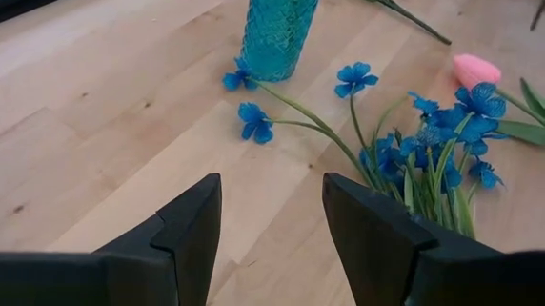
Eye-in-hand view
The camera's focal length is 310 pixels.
If I slice the image with a vertical cut through the gripper, which piece, left or right, would not contain the green flower stem at column 520, row 105?
A) left
B) right
Answer: A
If I widen the canvas only on the side opposite where the broad leaf at column 529, row 132 lies relative to the gripper, do I extend the right or left edge?
A) right
B) left
Answer: B
